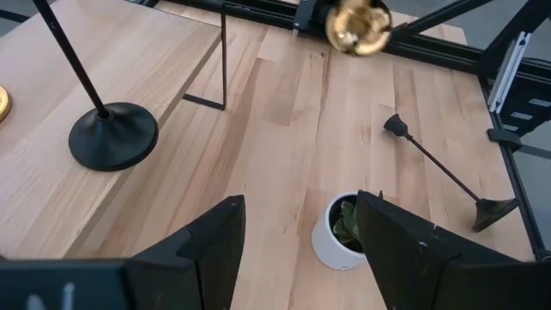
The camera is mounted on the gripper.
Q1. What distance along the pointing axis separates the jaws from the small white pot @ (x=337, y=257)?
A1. 0.16 metres

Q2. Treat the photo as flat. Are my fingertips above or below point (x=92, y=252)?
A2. above

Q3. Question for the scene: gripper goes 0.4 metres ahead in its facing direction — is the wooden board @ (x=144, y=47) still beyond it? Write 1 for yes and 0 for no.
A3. 0

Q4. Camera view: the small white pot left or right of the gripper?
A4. right

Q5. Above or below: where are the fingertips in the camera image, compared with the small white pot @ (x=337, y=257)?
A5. above

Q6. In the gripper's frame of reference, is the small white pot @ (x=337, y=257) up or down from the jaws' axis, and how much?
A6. down 0.16 metres

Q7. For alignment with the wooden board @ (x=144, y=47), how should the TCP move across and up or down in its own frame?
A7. left 0.16 metres, up 0.06 metres

